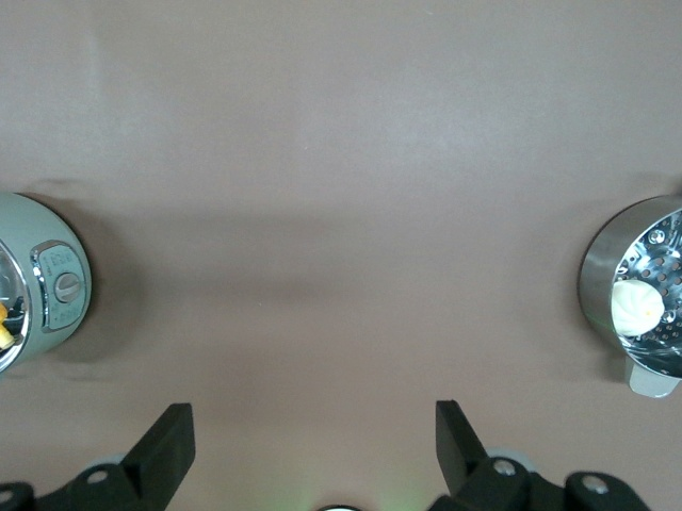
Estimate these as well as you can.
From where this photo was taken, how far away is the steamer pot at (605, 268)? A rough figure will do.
Roughly 21 inches.
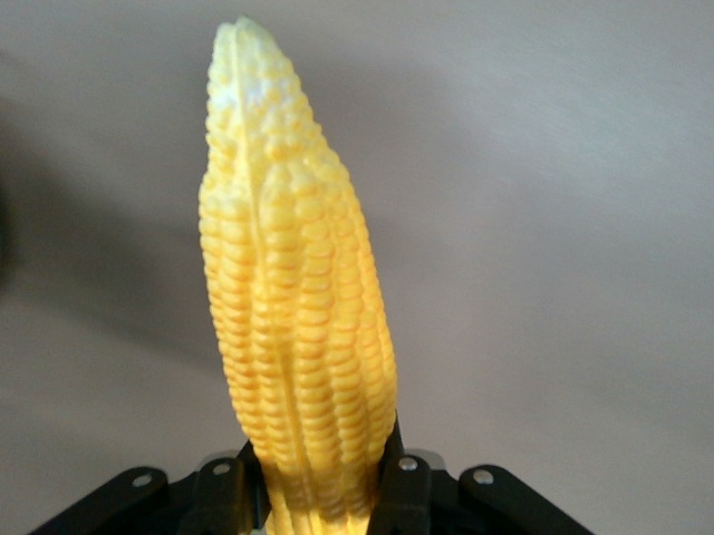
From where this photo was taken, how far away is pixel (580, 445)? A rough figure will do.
Roughly 13 inches.
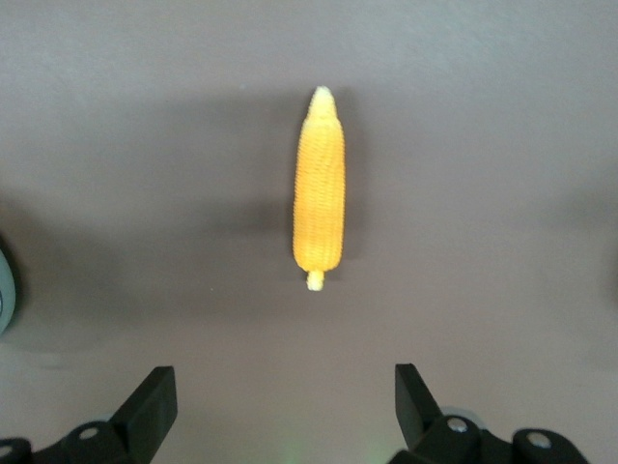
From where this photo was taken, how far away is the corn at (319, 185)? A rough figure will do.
Roughly 14 inches.
